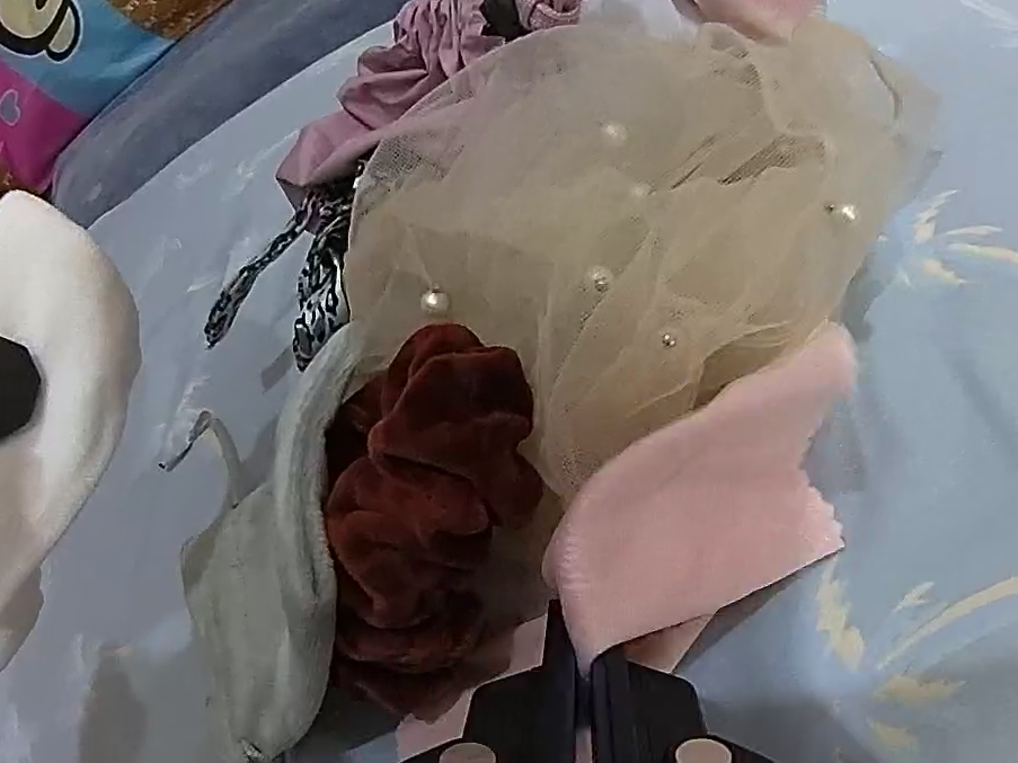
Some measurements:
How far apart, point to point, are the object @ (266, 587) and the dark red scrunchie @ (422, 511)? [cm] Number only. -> 4.3
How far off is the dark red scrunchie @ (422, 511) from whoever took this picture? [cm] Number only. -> 10.8
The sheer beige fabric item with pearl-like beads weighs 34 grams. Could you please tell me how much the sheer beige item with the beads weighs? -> 34 grams
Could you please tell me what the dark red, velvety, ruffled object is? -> It looks like a scrunchie.
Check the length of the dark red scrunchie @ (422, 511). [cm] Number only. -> 7.0
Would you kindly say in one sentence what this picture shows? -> It shows a black gripper at a small pile of hair accessories and cloth pieces on a light blue patterned sheet.
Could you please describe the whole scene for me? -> Several soft fabric items are piled on a light blue patterned sheet, including a sheer beige piece with pearl-like beads, a dark red velvety scrunchie, and pink, pale grey-green and mauve cloths. A black gripper at the bottom edge is at the pink cloth. Part of a white item is visible on the left, and a colourful printed item is in the top left corner.
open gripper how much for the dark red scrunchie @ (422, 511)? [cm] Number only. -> 3.6
